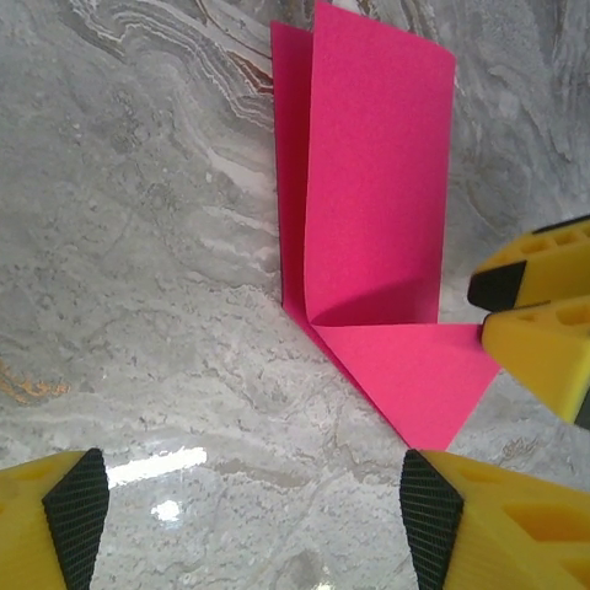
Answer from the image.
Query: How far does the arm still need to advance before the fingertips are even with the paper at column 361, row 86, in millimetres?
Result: About 116 millimetres, forward only.
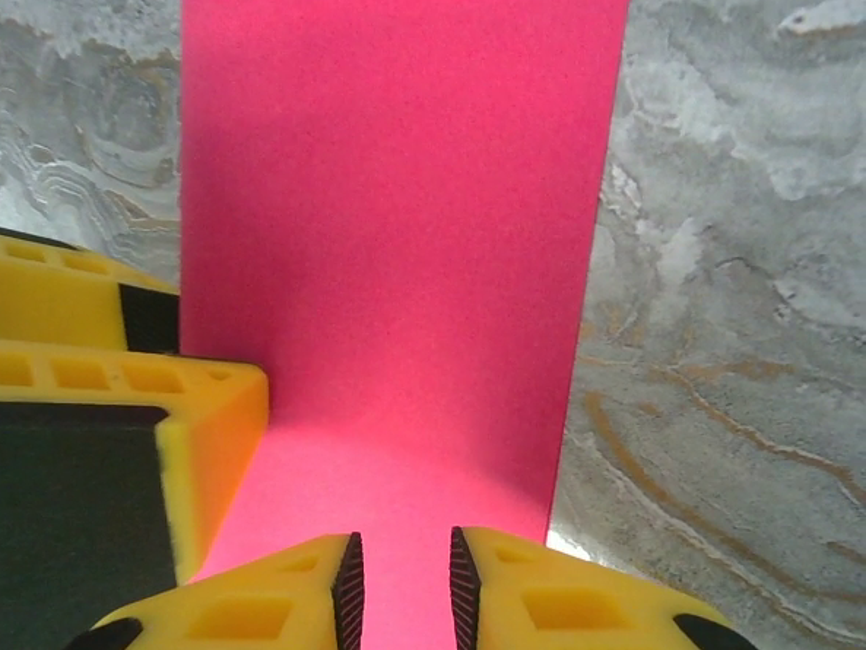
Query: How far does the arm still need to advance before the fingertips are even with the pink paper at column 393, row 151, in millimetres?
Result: About 44 millimetres, forward only.
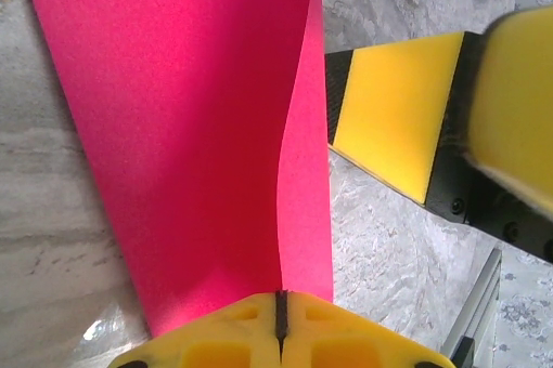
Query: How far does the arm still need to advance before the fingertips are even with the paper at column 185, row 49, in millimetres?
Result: About 27 millimetres, forward only.
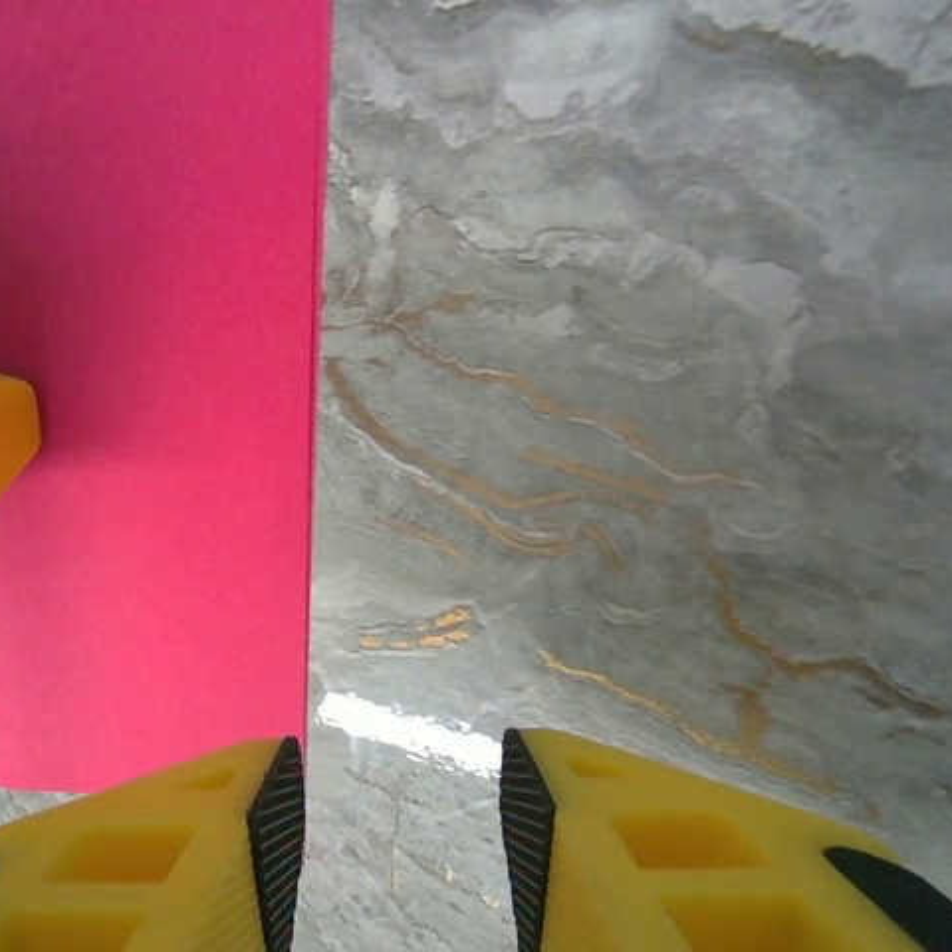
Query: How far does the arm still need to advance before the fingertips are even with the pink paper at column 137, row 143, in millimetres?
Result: About 95 millimetres, forward only.
